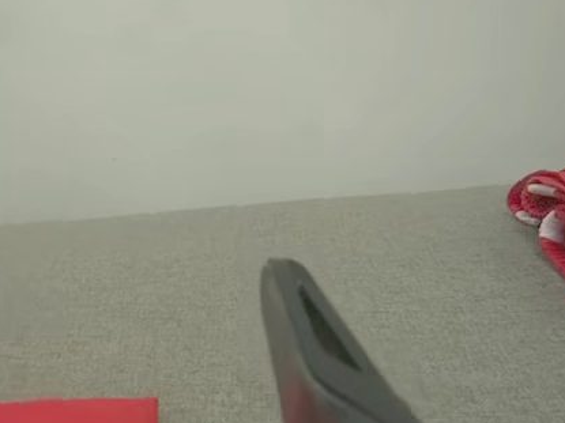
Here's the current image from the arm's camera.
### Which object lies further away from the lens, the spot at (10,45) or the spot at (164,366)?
It would be the spot at (10,45).

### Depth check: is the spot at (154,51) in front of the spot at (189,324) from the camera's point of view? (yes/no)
No.

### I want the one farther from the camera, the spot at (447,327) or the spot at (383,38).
I think the spot at (383,38).

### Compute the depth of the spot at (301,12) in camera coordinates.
About 57.9 centimetres.

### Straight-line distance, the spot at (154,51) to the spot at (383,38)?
I'd say 19.5 centimetres.

